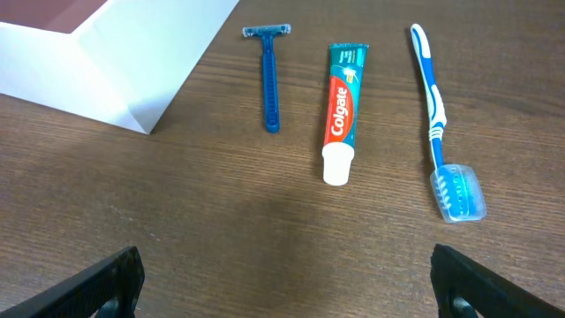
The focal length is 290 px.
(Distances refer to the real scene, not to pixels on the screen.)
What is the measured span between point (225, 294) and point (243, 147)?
102 mm

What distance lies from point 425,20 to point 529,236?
0.216m

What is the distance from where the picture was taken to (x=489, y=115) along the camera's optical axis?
22.2 centimetres

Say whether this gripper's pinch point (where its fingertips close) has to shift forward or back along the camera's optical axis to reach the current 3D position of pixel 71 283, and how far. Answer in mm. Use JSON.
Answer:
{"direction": "back", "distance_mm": 26}

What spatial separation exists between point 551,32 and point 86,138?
0.426 metres

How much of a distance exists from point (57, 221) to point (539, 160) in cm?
34.2

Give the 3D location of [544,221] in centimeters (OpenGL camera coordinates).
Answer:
(16.7, -4.0, -17.9)

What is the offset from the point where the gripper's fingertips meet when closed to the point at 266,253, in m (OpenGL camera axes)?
(-0.008, -0.025, -0.085)

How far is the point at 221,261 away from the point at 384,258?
10.1 cm

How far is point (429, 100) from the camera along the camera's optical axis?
0.222 m

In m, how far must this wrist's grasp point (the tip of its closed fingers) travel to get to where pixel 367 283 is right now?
0.097

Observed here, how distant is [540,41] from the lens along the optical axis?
260 millimetres

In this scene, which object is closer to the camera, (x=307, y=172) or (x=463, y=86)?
(x=307, y=172)

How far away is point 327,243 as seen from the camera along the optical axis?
18.0cm

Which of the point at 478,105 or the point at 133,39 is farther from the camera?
the point at 478,105

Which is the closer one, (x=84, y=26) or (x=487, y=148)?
(x=84, y=26)

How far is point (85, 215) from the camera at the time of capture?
0.655 feet

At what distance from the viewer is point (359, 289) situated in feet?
0.545

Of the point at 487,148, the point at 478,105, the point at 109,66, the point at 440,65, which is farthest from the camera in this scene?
the point at 440,65

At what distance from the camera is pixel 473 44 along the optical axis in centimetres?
26.3

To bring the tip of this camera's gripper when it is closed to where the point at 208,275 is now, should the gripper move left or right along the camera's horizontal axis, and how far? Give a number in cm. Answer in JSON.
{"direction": "left", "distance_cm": 4.3}

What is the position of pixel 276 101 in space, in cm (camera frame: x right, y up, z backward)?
(-0.3, 4.6, -23.3)

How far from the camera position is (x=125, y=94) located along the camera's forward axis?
0.204m

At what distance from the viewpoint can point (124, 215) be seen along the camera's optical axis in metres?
0.198

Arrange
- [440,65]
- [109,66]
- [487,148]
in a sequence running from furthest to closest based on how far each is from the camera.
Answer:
[440,65] > [487,148] > [109,66]

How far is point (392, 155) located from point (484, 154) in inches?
2.58

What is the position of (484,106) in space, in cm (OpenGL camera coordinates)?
(16.3, 4.1, -22.7)
